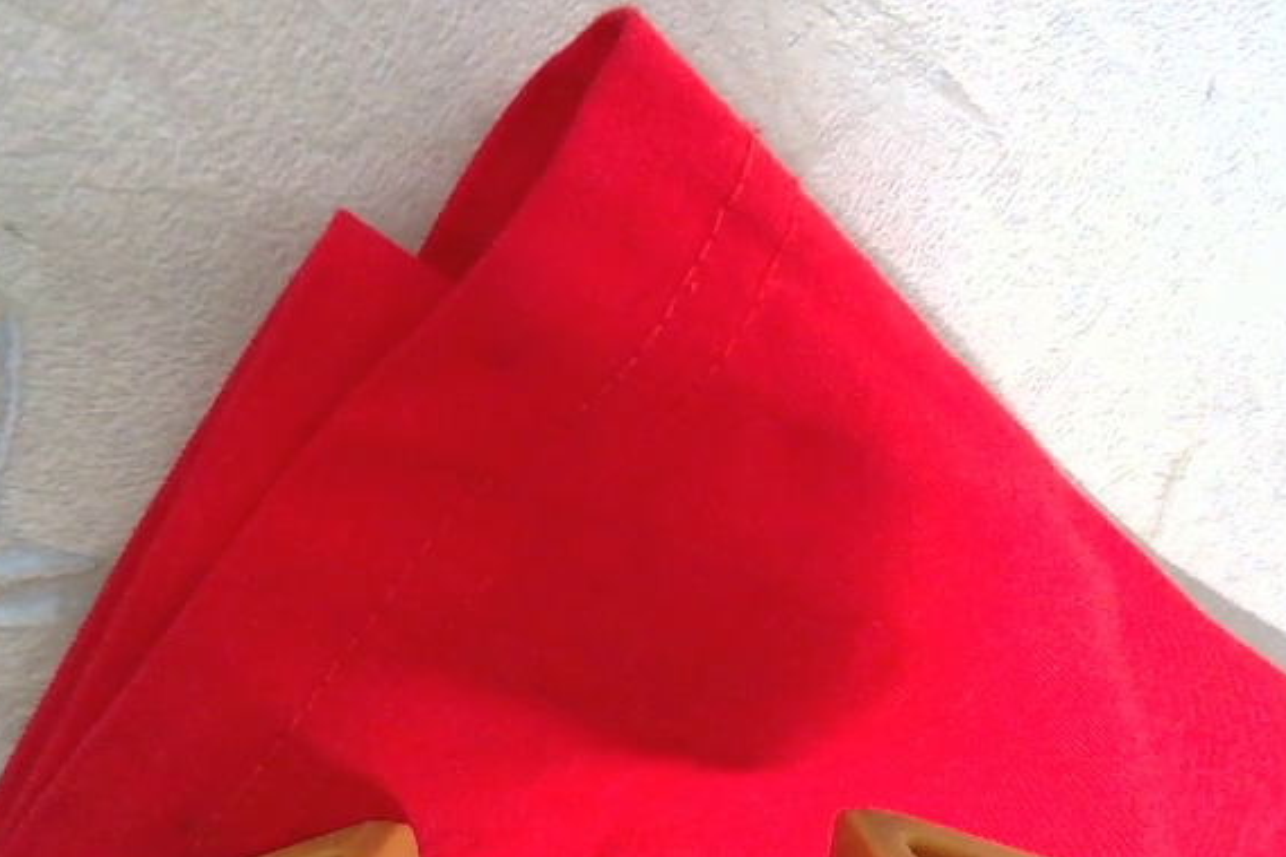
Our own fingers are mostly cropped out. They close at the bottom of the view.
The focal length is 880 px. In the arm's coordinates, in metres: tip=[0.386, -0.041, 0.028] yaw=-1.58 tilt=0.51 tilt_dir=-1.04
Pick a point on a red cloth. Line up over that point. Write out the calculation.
Red cloth: pixel (643, 516)
Going straight down, the gripper lands at: (586, 817)
Offset right in the image ~ 0.005 m
Offset up in the image ~ 0.035 m
Image right, in the arm's axes = (cos(yaw), sin(yaw)) = (cos(-1.58), sin(-1.58)) = (-0.009, -1.000)
Image up, in the arm's axes = (-sin(yaw), cos(yaw)) = (1.000, -0.009)
Move = offset right * image right + offset up * image up = 0.005 * (-0.009, -1.000) + 0.035 * (1.000, -0.009) = (0.035, -0.005) m
Goal = tip + move = (0.386, -0.041) + (0.035, -0.005) = (0.421, -0.046) m
Distance to move = sqrt(0.035**2 + (-0.005)**2) = 0.035 m
Lined up to begin with (within 0.02 m)? 0.035 >= 0.02, so no
